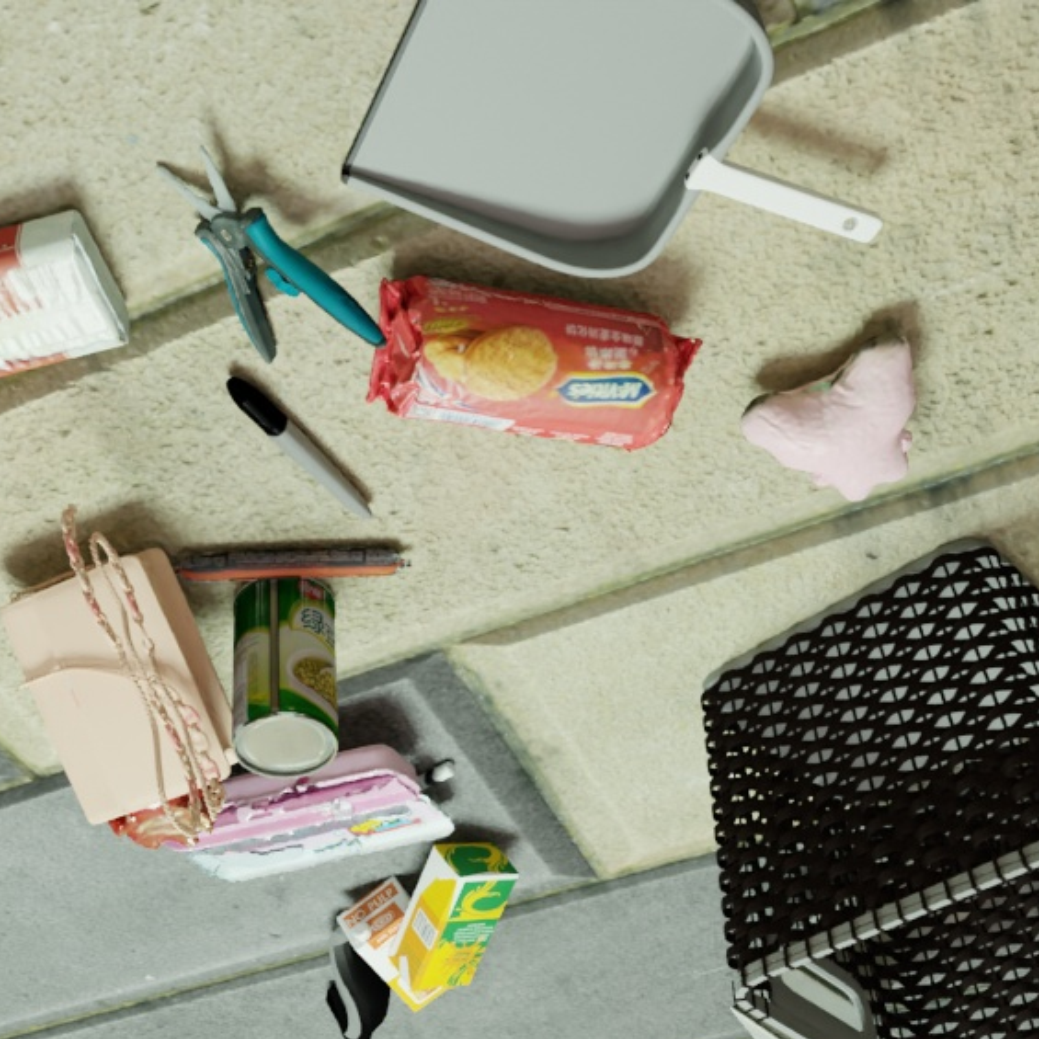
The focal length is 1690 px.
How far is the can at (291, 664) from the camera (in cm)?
107.3
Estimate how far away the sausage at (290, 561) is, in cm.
107.0
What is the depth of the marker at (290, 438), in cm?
99.4
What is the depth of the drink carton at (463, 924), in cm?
133.1
